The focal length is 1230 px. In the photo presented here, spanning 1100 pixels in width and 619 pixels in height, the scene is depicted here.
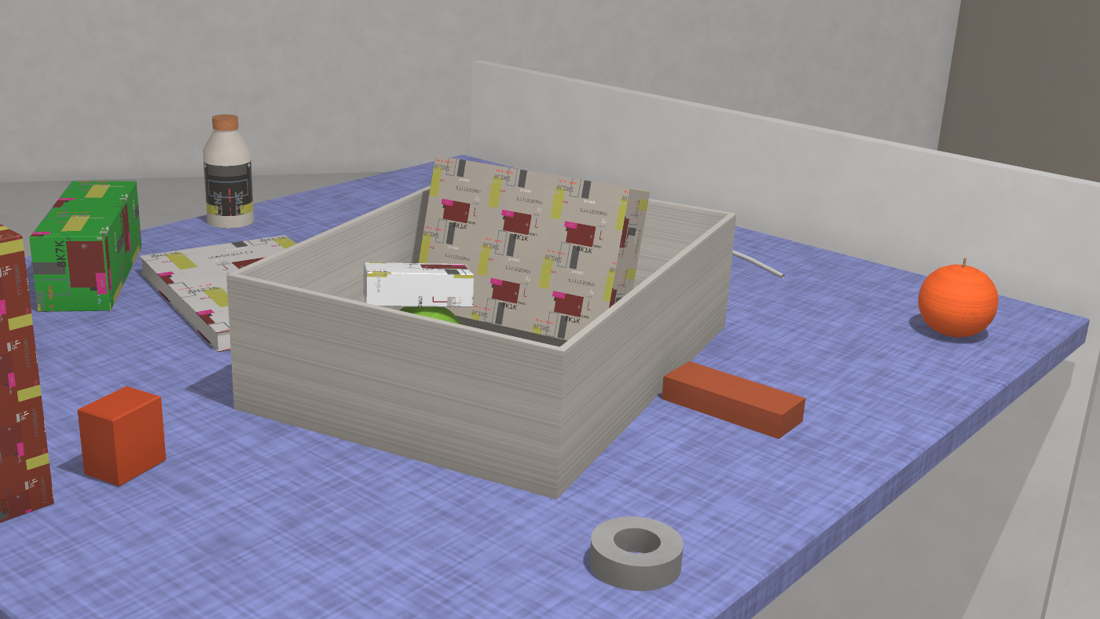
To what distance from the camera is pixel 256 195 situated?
12.854 ft

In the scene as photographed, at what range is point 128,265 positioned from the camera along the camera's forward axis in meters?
1.325

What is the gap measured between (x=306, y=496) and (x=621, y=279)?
1.266ft

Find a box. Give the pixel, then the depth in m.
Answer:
(533, 243), 1.165 m

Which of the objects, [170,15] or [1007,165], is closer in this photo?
[1007,165]

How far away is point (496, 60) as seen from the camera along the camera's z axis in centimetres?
420.1

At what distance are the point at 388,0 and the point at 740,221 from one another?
8.856 feet

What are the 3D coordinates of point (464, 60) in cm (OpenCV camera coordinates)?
(-28.8, -84.3, 417.2)

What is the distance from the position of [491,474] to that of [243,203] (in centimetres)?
68.5

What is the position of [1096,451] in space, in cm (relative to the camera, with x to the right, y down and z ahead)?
(110.2, 28.6, 249.0)

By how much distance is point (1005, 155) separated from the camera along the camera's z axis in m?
4.364

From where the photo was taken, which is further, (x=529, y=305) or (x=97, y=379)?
(x=529, y=305)

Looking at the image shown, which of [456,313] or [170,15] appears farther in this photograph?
[170,15]

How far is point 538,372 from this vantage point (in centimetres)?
89.0

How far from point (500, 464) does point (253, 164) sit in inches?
132.98

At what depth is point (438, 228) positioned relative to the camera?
120.6 cm

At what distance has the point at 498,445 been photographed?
0.927 m

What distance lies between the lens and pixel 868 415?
1075 mm
